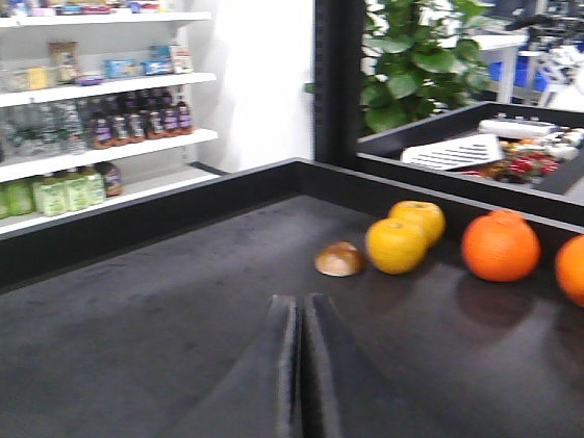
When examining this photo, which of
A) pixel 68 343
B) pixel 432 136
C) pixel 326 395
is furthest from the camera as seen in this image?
pixel 432 136

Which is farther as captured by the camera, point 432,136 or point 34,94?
point 34,94

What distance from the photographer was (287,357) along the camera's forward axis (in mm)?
89

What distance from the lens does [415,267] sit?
76.2 cm

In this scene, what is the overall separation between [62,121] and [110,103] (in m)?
0.251

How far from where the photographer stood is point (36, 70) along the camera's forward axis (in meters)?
2.185

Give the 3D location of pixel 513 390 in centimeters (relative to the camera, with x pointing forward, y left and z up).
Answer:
(52.0, -22.1, -17.1)

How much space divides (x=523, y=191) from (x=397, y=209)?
0.726 ft

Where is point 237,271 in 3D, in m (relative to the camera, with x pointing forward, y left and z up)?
(0.760, 0.080, -0.077)

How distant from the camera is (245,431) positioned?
0.067 meters

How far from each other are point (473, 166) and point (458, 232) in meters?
0.336

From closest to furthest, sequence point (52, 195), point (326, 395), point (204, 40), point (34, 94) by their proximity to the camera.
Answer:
point (326, 395)
point (34, 94)
point (52, 195)
point (204, 40)

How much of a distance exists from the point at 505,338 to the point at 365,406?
1.917 ft

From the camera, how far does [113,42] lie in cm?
258.8

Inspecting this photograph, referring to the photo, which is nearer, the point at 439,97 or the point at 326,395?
the point at 326,395

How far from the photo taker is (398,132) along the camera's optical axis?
4.215ft

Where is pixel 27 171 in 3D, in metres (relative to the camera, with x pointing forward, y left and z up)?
(2.185, 1.109, 0.202)

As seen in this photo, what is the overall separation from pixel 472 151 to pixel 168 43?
2091 millimetres

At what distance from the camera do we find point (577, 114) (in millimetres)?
1395

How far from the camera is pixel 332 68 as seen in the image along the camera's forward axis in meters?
0.978

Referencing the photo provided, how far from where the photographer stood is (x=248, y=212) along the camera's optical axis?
0.976m

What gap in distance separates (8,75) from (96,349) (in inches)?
80.77

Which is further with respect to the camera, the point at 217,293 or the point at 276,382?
the point at 217,293
